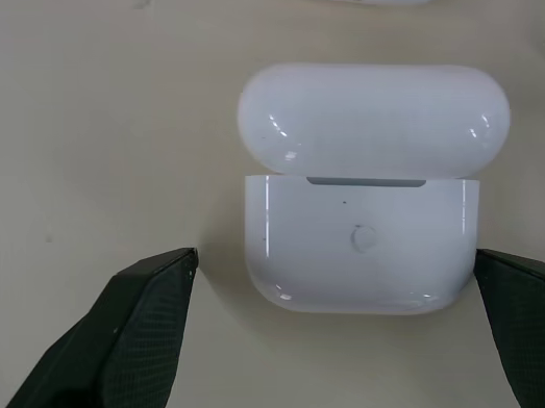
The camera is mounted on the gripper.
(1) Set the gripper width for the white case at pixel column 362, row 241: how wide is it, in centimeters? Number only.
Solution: 4.9
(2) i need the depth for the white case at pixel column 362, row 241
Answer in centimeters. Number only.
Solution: 8.5
